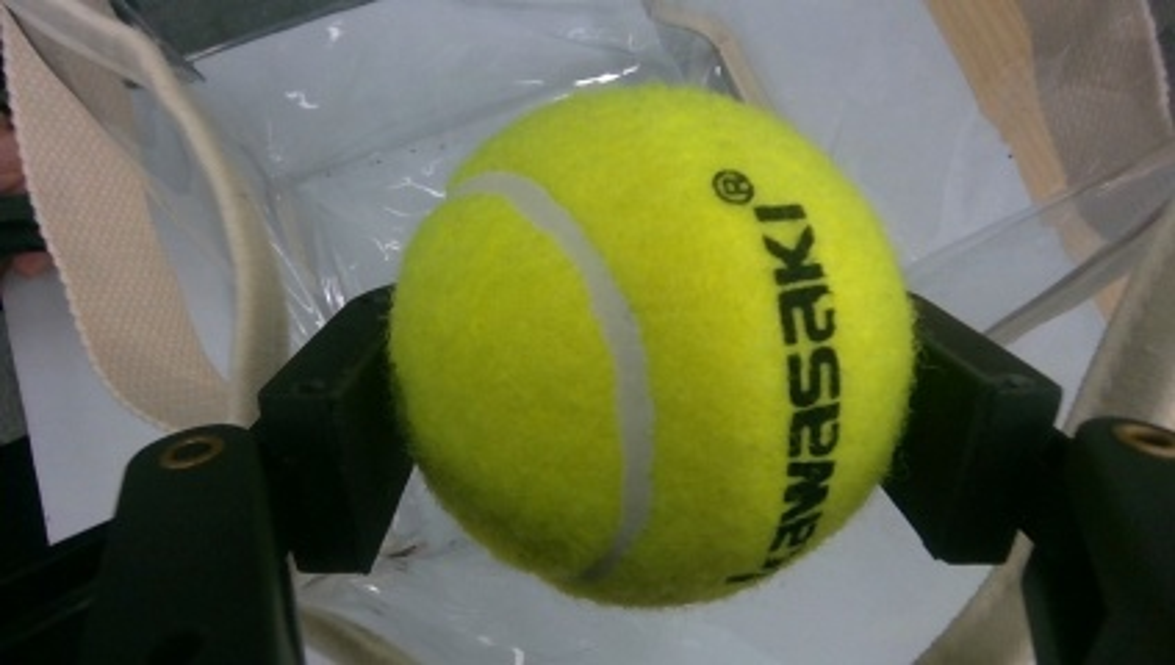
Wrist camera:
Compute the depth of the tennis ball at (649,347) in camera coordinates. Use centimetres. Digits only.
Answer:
6.1
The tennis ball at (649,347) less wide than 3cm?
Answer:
nope
